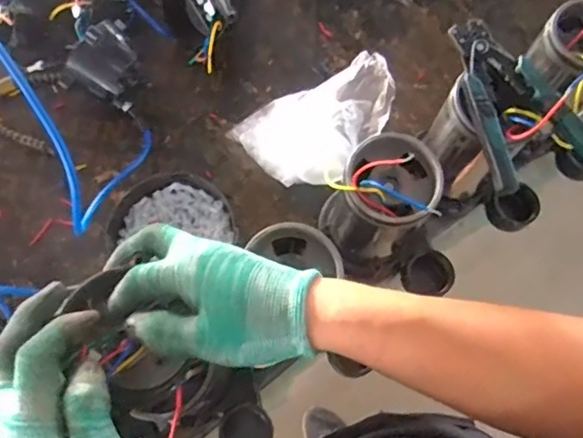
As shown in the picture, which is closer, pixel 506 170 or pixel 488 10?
pixel 506 170

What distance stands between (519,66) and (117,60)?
1.467 feet

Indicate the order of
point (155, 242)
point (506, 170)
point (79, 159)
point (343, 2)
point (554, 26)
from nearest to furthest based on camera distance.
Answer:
point (155, 242)
point (506, 170)
point (554, 26)
point (79, 159)
point (343, 2)

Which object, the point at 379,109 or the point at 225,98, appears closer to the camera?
the point at 379,109

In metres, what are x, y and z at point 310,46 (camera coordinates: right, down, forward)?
(0.026, -0.239, 0.725)

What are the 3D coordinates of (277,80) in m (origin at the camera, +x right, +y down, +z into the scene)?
(-0.019, -0.186, 0.705)

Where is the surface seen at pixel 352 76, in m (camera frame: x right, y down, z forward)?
(0.070, -0.163, 0.602)

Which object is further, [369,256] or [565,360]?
[369,256]

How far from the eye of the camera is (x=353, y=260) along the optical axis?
588mm

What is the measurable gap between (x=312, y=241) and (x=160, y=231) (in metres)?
0.14

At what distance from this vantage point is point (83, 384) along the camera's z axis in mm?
313

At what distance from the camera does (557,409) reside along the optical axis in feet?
1.07

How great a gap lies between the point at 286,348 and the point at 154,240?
0.13 metres

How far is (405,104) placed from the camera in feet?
2.31

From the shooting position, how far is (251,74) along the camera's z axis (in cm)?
70.1

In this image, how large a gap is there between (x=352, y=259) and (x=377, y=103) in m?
0.18

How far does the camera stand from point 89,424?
30.0cm

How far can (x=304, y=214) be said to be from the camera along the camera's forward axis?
637mm

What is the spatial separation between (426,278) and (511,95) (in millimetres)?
219

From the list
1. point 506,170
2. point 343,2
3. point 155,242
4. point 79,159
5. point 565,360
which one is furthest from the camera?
point 343,2

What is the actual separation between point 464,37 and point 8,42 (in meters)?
0.54

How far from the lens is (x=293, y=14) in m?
0.72

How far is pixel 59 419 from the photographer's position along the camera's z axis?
30.2 centimetres
